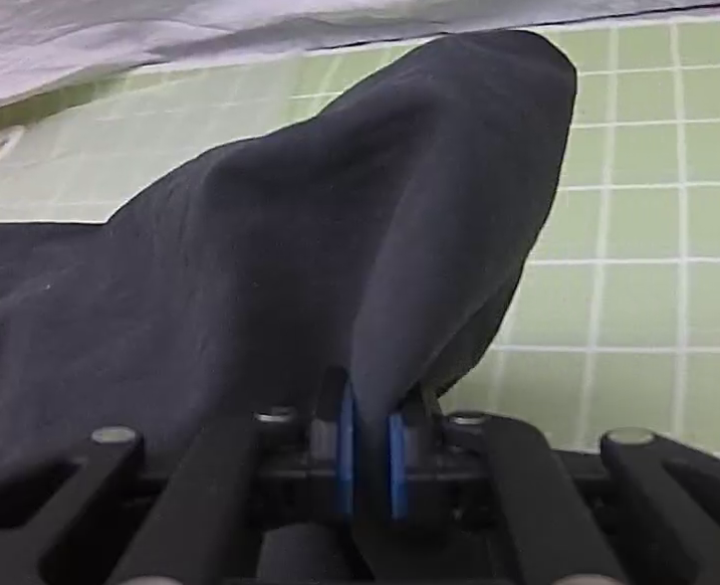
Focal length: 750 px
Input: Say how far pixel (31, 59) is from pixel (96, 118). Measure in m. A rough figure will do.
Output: 0.09 meters
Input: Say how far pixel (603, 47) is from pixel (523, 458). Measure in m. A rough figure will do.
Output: 0.40 meters
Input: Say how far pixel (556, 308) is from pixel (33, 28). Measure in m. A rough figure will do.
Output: 0.49 meters
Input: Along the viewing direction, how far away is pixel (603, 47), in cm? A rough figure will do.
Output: 43 centimeters
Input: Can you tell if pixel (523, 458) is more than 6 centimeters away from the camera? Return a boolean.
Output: True
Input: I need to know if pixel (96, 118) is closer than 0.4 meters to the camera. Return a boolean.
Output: False
